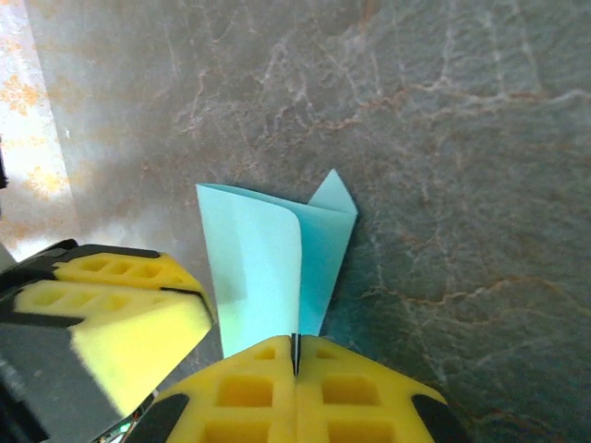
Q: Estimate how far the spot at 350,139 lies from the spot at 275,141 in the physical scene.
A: Approximately 2.9 centimetres.
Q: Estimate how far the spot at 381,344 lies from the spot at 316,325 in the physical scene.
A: Approximately 2.3 centimetres.
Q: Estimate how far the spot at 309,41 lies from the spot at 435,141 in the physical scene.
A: Approximately 3.9 centimetres.
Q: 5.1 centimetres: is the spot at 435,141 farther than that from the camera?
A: Yes.
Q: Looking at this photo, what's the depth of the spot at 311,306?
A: Approximately 10.2 centimetres.
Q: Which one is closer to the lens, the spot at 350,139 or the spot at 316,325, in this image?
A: The spot at 350,139.
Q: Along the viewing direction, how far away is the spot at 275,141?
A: Approximately 10.2 centimetres.
